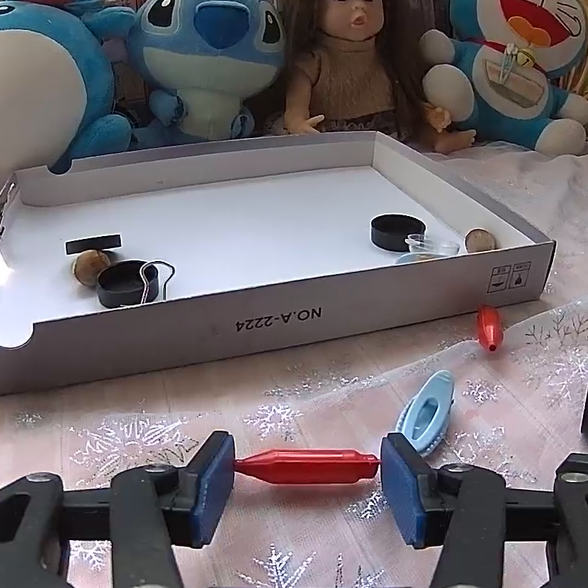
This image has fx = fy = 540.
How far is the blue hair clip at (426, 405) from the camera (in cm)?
20.1
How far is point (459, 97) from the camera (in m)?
0.49
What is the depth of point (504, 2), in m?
0.48
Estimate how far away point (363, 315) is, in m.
0.23
